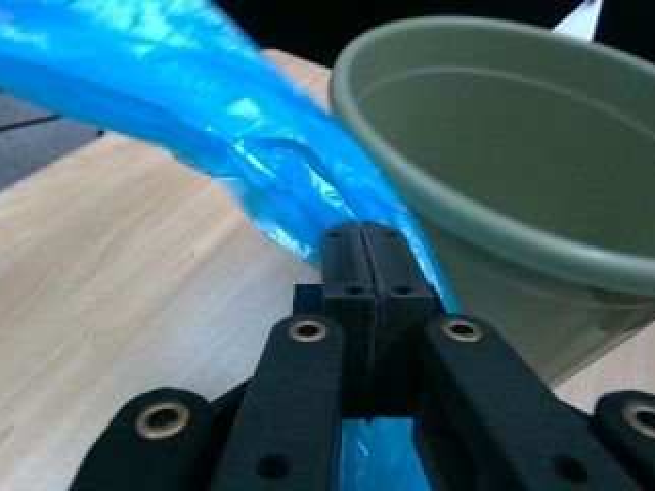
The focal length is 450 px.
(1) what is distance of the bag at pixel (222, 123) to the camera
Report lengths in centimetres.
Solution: It's roughly 12.7 cm from the lens.
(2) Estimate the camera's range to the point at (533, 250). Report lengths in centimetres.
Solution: Around 14.8 cm.
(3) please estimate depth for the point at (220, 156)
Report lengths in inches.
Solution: Its depth is about 5.0 in.
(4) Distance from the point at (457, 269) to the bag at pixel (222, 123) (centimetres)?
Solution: ~10.4 cm
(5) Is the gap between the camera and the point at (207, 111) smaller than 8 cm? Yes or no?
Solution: no
